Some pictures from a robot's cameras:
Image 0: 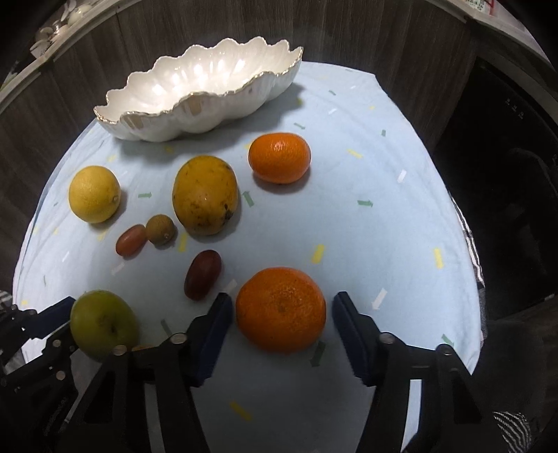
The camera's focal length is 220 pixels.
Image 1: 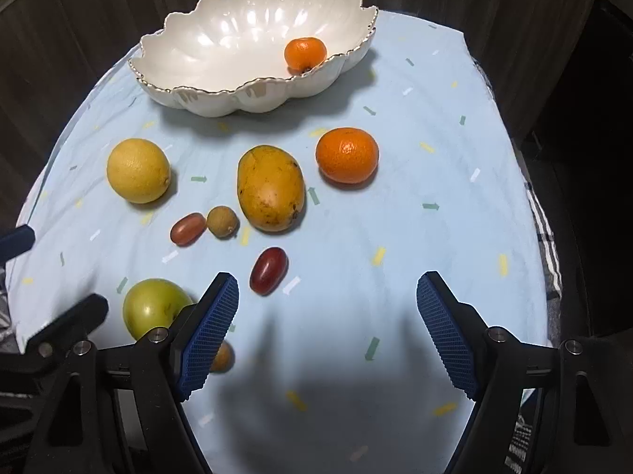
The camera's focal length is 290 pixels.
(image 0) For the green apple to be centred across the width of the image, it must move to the right.
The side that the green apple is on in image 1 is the left.
